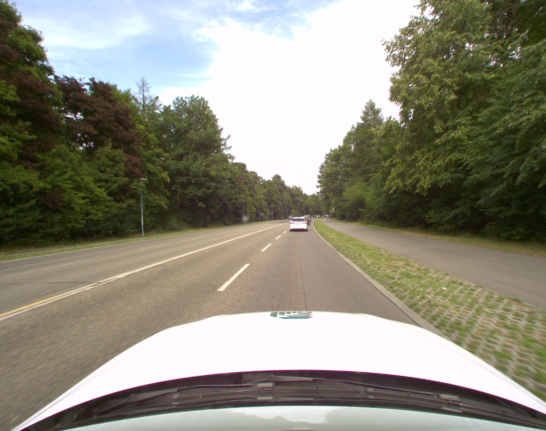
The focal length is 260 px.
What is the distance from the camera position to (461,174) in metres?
16.6

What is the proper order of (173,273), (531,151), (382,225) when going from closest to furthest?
(173,273) < (531,151) < (382,225)

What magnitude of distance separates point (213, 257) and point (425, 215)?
14396mm

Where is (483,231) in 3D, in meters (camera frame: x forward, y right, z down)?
(12.98, 11.23, 0.83)

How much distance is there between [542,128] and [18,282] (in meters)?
15.9

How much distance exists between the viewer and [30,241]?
633 inches

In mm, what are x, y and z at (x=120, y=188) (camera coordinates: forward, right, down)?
(23468, -13357, -2400)

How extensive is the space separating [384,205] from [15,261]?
1000 inches

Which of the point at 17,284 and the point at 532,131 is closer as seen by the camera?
the point at 17,284

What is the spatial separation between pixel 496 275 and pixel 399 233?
13525mm

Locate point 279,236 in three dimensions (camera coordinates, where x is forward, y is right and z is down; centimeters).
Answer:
(1881, 51, 155)

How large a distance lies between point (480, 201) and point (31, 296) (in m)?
17.3

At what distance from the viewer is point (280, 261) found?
27.9ft

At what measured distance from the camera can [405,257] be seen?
8.23 m

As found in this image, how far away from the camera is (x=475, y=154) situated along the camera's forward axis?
44.3 ft

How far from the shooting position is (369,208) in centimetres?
3598

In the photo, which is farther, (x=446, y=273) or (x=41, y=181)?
(x=41, y=181)

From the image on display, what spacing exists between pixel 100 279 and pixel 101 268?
6.24 feet

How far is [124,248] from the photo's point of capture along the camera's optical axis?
44.4 feet

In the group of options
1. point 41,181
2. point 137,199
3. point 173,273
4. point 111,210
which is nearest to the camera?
point 173,273

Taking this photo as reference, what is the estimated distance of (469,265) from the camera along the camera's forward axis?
670cm

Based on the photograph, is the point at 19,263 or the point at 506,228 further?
the point at 506,228

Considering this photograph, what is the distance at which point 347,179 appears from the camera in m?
50.9
